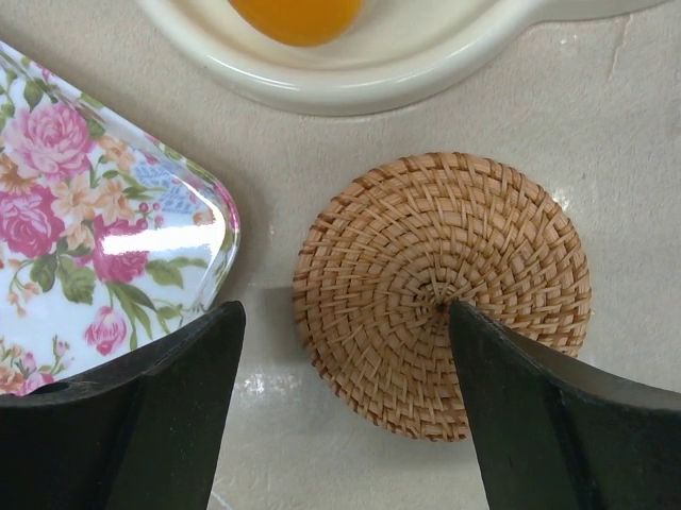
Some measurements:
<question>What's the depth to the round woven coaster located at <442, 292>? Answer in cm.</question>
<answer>15.2 cm.</answer>
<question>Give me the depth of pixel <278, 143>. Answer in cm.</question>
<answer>15.5 cm.</answer>
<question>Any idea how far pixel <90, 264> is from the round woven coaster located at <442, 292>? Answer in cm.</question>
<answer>13.7 cm.</answer>
